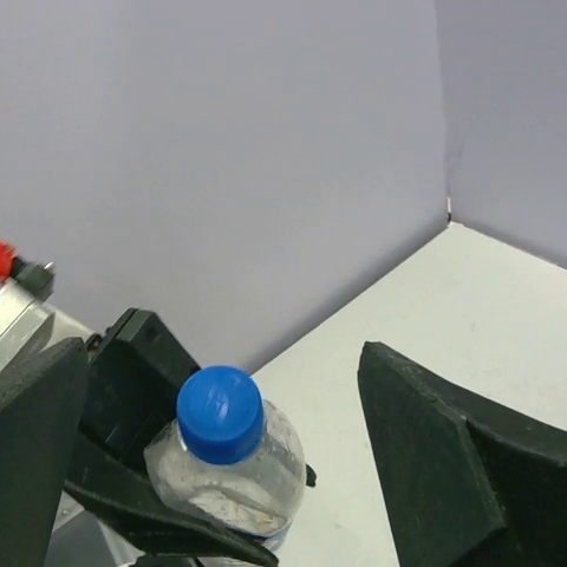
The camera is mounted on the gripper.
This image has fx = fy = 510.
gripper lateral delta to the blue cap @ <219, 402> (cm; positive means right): -0.1
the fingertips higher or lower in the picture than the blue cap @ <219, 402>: higher
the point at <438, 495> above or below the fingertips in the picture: below
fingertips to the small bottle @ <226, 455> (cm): 4.8
